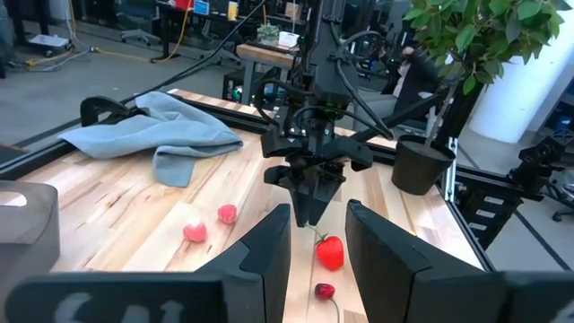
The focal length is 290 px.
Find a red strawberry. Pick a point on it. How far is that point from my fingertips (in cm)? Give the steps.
Where the fingertips would meet: pixel (316, 215), depth ~ 11.0 cm
Red strawberry: pixel (329, 246), depth ~ 39.5 cm
Forward = object depth - fingertip depth = 39.5 - 11.0 = 28.5 cm
Right of the fingertips ~ 4.4 cm
Down from the fingertips ~ 9.2 cm
Straight-line distance = sqrt(forward**2 + right**2 + down**2) = sqrt(28.5**2 + 4.4**2 + 9.2**2) = 30.3 cm
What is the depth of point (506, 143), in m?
4.23
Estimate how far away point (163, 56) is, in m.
4.60
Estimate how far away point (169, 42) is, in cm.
469.5
